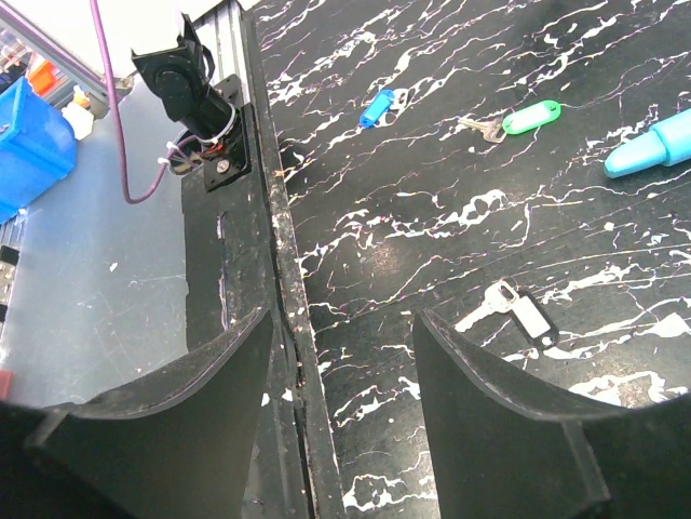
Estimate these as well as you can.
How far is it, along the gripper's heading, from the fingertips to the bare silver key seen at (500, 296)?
11.1 cm.
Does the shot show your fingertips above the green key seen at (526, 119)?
No.
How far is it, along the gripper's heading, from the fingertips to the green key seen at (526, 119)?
25.6 cm.
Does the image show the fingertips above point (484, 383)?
Yes.
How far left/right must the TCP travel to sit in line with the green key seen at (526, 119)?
16.0 cm to the right.
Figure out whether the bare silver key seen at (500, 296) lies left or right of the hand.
Right.
